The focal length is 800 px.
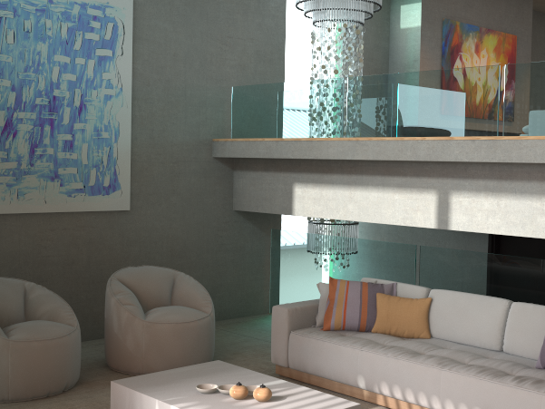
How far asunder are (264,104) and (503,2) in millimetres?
4856

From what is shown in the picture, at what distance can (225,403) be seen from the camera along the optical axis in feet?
16.3

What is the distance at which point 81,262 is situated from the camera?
7.65m

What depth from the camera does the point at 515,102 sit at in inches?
238

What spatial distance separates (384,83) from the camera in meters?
7.04

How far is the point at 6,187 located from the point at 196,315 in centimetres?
202

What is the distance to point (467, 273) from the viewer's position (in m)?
7.12

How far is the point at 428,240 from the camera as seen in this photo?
29.1 feet

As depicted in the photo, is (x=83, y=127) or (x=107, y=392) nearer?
(x=107, y=392)

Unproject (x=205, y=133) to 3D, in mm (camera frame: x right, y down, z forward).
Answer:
(-705, -748, 8516)

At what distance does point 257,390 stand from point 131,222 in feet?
11.2

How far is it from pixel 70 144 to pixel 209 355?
236 centimetres

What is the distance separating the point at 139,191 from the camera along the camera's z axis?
26.3 feet

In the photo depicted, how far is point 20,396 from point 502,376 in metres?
3.33

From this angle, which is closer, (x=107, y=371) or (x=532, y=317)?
(x=532, y=317)

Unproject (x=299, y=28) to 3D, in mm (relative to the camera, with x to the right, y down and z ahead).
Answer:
(325, -2094, 9501)

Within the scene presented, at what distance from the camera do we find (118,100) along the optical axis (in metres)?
7.78

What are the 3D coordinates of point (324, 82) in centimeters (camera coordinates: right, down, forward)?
(49, -117, 761)

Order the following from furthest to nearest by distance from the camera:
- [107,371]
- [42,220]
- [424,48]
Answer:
[424,48]
[42,220]
[107,371]

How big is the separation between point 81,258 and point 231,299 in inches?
74.7

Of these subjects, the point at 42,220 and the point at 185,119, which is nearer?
the point at 42,220

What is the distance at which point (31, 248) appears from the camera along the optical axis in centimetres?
732

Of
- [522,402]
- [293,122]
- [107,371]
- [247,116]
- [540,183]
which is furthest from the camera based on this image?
[247,116]
